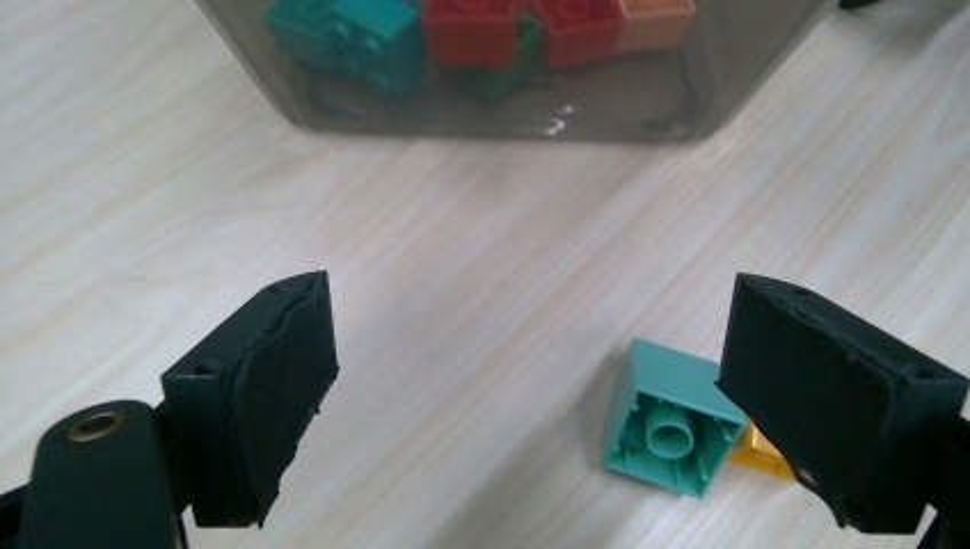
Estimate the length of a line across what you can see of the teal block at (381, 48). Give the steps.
True span ≈ 3.2 cm
Edge pixels: (328, 48), (424, 48)
Apparent span = 424 - 328 = 96 px
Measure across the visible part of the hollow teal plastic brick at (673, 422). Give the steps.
True span ≈ 4.0 cm
Edge pixels: (654, 481), (696, 358)
Apparent span = √((696 - 654)² + (481 - 358)²) = 130 px
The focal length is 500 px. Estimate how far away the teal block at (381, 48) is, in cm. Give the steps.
Depth = focal length · true span / apparent span = 500 · 3.2 / 96 = 16.7 cm
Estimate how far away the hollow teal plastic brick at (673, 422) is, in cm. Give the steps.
Depth = focal length · true span / apparent span = 500 · 4.0 / 130 = 15.4 cm
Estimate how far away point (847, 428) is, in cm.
6.8
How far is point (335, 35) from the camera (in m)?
0.158
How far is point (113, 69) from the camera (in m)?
0.228
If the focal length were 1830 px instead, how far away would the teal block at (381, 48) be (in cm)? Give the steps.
Depth = focal length · true span / apparent span = 1830 · 3.2 / 96 = 61.0 cm
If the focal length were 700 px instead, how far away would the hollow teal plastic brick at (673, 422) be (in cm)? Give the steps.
Depth = focal length · true span / apparent span = 700 · 4.0 / 130 = 21.5 cm
